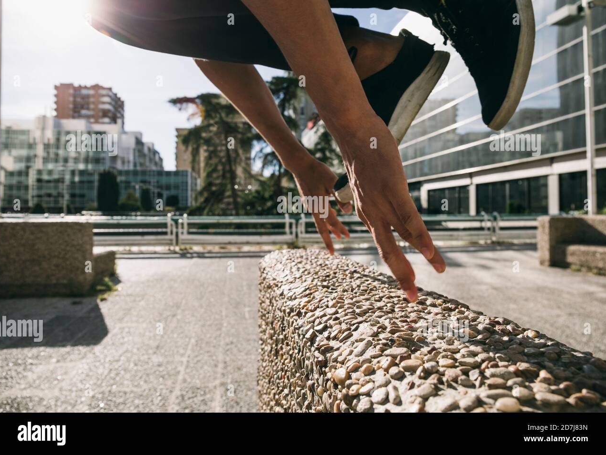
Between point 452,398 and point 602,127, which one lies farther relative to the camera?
point 602,127

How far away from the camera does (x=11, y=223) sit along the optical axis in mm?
4802

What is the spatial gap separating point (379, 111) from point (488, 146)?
22.4 metres

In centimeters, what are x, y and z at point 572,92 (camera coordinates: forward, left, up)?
(1793, -1275, 636)

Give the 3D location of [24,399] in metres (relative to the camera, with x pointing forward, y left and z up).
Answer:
(2.11, 1.55, -0.95)

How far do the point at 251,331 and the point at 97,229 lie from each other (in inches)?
491

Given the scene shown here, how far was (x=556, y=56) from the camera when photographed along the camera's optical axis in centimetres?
1823

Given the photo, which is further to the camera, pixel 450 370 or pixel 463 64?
pixel 463 64

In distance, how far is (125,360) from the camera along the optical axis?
2753 mm

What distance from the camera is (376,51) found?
1.14 meters

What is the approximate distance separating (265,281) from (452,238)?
11982 millimetres

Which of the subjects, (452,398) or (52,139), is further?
(52,139)

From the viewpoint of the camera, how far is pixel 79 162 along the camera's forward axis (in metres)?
63.6

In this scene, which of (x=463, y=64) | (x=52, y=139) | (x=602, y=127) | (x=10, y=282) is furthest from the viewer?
(x=52, y=139)

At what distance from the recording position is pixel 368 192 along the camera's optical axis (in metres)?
0.75

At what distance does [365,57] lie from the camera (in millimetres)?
1128

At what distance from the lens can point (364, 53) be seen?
3.68 feet

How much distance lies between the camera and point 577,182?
1854 cm

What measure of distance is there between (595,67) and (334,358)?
22065 millimetres

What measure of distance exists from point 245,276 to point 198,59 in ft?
17.3

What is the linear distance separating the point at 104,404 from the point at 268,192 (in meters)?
18.6

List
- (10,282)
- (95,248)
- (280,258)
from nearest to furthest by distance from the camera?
(280,258) < (10,282) < (95,248)

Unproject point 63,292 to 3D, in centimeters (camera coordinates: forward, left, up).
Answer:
(489, 309, -84)
